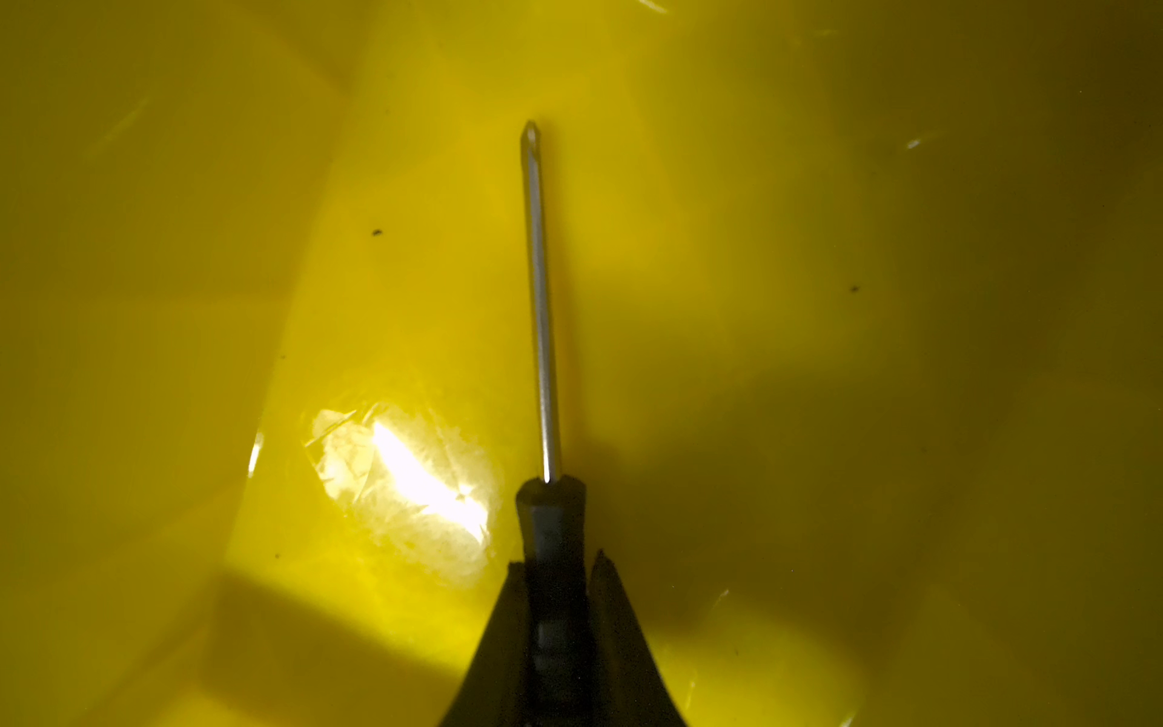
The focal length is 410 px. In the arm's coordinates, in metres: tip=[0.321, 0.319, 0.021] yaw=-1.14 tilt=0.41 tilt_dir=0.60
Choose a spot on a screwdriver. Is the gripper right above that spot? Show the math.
Screwdriver: at (552, 517)
Where the gripper would land: (573, 592)
Offset right in the picture ≈ -0.003 m
Offset up in the picture ≈ 0.021 m
Picture right, in the arm's axes = (cos(yaw), sin(yaw)) = (cos(-1.14), sin(-1.14)) = (0.418, -0.909)
Picture up, in the arm's axes = (-sin(yaw), cos(yaw)) = (0.909, 0.418)
Move = offset right × picture right + offset up × picture up = -0.003 × (0.418, -0.909) + 0.021 × (0.909, 0.418) = (0.018, 0.012) m
Target = tip + move = (0.321, 0.319) + (0.018, 0.012) = (0.339, 0.331) m
Length of the move = √(0.018² + 0.012²) = 0.022 m
Lined up (within 0.02 m)? 0.022 ≥ 0.02, so no
